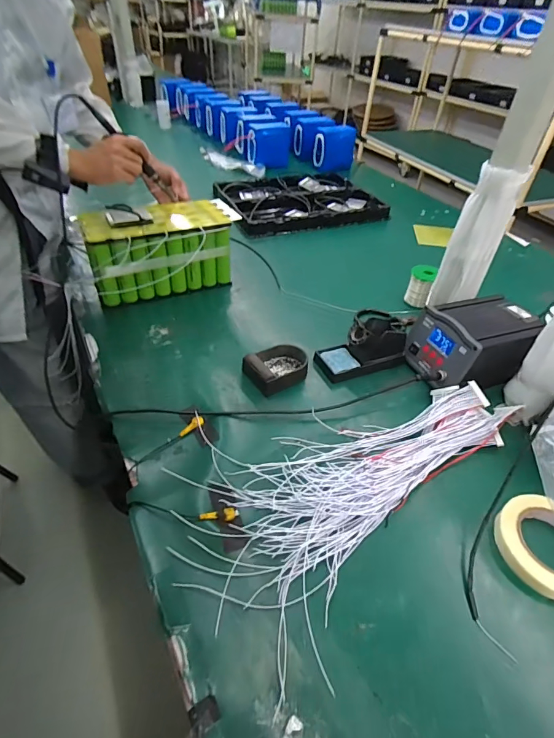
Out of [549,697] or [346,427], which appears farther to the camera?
[346,427]

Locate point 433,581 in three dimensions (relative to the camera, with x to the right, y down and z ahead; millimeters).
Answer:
(172, 233, 438)

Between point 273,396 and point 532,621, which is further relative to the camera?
point 273,396

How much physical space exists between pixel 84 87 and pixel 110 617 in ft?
4.320

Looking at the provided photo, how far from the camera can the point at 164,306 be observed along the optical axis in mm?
827

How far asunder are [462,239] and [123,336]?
0.614 m

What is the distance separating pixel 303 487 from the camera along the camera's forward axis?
1.626ft

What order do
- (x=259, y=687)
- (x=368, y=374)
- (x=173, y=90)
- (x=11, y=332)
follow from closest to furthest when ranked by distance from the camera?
1. (x=259, y=687)
2. (x=368, y=374)
3. (x=11, y=332)
4. (x=173, y=90)

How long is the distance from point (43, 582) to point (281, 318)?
0.949 meters

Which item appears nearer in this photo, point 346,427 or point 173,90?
point 346,427

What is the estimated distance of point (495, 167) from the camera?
56.7cm

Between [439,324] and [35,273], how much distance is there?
85.8cm

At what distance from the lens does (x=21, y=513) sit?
1.126 m

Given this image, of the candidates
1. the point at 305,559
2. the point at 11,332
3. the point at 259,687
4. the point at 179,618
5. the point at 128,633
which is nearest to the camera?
the point at 259,687

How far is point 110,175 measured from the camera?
2.415 ft

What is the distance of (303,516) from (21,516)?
1.011m

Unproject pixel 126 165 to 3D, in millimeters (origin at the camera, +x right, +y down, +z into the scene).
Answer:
(-279, -377, 736)

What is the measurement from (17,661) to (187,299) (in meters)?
0.952

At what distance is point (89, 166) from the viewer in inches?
28.50

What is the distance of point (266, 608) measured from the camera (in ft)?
1.327

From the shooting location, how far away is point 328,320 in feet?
2.684

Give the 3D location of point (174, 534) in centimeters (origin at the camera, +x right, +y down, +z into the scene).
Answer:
(-11.4, 18.5, 44.4)

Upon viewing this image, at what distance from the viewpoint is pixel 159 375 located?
2.197 ft
